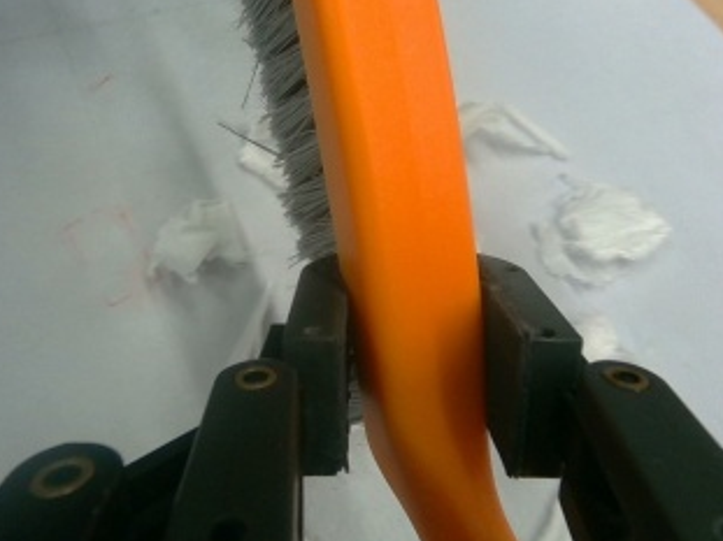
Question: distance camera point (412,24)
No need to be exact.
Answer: about 79 millimeters

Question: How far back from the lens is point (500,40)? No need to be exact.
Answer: about 300 millimeters

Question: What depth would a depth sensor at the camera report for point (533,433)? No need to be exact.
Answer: about 77 millimeters

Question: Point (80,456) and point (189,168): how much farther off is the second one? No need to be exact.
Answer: about 175 millimeters

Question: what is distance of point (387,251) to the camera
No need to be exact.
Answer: about 82 millimeters

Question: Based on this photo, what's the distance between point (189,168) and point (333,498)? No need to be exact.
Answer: about 157 millimeters

